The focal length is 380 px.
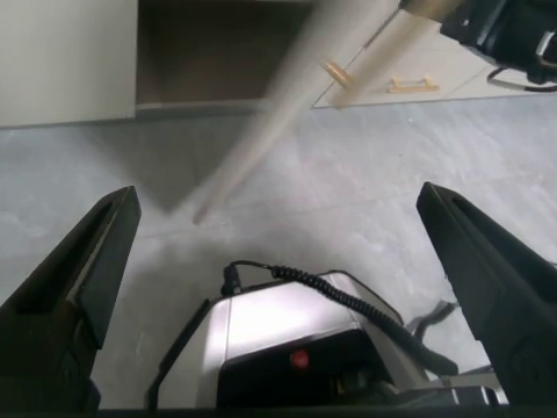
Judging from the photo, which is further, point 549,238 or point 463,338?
point 549,238

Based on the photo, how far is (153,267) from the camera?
77.8cm

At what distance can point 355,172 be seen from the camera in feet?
3.33

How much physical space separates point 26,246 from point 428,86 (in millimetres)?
940

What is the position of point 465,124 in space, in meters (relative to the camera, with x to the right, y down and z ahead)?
(0.574, -0.259, 1.201)

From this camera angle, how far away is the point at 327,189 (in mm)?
973

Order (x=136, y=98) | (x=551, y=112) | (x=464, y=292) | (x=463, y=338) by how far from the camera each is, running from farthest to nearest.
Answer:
(x=551, y=112) > (x=463, y=338) > (x=136, y=98) > (x=464, y=292)

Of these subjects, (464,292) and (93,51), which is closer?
(464,292)

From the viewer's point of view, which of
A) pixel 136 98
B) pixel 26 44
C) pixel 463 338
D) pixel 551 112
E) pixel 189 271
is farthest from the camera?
pixel 551 112

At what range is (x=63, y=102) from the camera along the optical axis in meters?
0.62

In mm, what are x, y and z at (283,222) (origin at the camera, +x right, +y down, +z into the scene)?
(10, 32, 906)

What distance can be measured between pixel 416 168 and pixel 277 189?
1.388 ft

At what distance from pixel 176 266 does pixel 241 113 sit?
0.40m

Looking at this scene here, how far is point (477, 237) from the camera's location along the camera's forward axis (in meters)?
0.10

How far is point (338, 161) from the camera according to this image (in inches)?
39.64

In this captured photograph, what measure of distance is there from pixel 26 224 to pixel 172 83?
40.1 cm

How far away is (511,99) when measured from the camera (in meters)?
1.31

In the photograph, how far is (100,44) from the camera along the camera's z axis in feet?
1.68

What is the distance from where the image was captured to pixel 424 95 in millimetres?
990

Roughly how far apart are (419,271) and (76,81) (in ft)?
2.87

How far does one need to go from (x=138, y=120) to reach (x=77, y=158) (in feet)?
0.52

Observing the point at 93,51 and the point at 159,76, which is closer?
the point at 93,51

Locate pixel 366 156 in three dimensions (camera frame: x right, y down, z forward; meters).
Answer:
(0.234, -0.142, 1.042)
